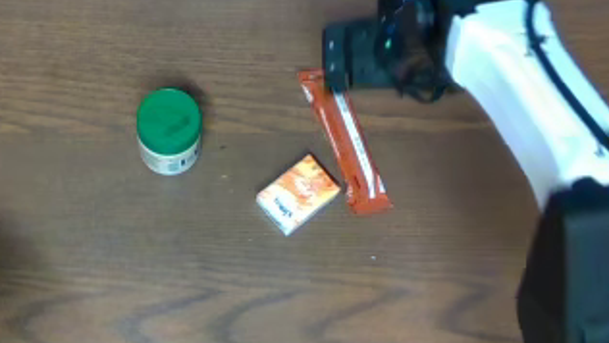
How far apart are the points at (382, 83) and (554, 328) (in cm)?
34.8
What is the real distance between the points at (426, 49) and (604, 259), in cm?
24.0
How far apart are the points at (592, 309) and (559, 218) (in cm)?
5.9
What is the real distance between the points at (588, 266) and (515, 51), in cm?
16.4
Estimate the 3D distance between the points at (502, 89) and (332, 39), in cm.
27.3
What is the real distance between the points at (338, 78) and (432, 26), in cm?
19.0
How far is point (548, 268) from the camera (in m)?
0.511
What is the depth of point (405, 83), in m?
0.817
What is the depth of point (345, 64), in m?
0.834
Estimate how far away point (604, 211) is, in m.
0.482
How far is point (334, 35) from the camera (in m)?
0.836
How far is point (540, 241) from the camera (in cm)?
51.5
